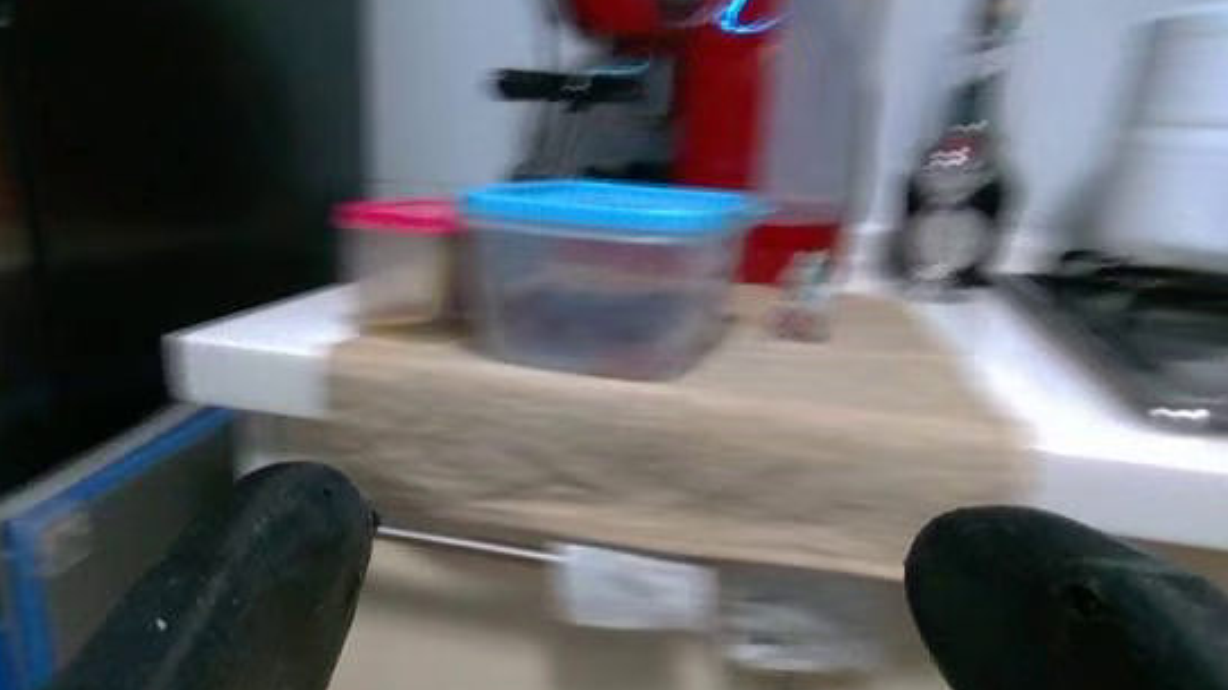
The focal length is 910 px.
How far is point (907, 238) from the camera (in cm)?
78.3
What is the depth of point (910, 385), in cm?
45.9
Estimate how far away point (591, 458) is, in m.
0.430
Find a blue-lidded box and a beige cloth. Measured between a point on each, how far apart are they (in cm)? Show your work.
Blue-lidded box: at (604, 277), depth ≈ 41.1 cm
Beige cloth: at (790, 453), depth ≈ 40.4 cm
Gap across the image ≈ 11.5 cm
Depth gap = 41.1 - 40.4 = 0.7 cm
Total distance = √(gap across the image² + depth gap²) = √(11.5² + 0.7²) = 11.5 cm
